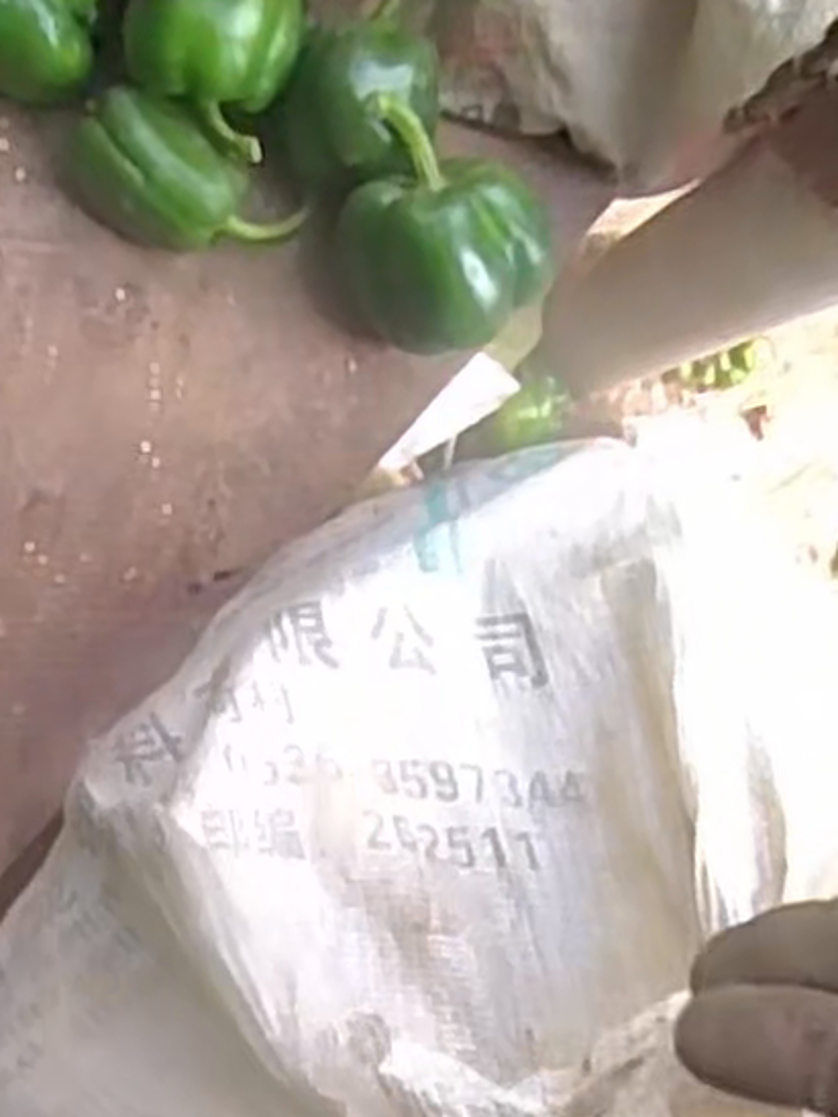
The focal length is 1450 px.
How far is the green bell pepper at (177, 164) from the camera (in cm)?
65.6
